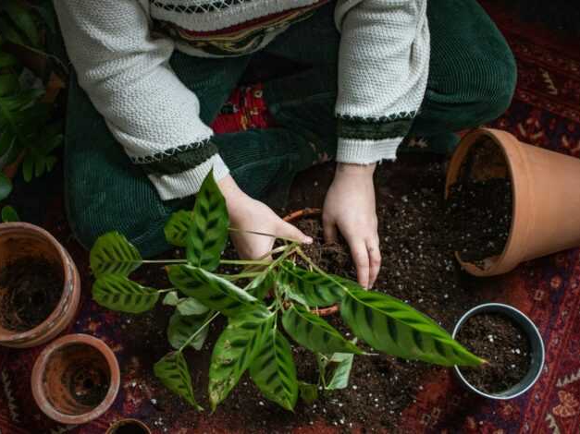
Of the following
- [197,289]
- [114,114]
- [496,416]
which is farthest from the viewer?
[496,416]

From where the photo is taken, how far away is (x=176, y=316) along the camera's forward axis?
1039 mm

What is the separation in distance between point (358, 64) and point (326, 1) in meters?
0.12

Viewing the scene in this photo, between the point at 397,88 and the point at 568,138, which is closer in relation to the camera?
the point at 397,88

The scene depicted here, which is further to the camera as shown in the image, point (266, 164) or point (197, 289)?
point (266, 164)

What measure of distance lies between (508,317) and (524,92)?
57 centimetres

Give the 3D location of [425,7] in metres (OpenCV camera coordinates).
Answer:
(0.24, -0.38, 1.09)

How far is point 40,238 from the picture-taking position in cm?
118

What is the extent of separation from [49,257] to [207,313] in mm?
426

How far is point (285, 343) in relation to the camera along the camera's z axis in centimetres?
82

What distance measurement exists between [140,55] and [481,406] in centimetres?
99

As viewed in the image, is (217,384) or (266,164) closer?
(217,384)

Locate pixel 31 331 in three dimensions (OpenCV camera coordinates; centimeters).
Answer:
(-48, 21, 113)

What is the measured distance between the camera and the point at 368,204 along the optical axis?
114cm

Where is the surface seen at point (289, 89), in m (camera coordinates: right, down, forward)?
(0.00, -0.27, 1.26)

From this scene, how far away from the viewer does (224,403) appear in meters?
1.30

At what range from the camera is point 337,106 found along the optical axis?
112 cm

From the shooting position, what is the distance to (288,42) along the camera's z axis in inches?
46.8

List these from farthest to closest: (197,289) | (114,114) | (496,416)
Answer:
(496,416) > (114,114) > (197,289)

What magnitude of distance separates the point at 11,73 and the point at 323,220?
0.67 meters

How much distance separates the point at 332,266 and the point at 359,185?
163 mm

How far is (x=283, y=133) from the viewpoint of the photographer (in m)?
1.27

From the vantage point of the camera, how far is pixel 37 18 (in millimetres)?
1199
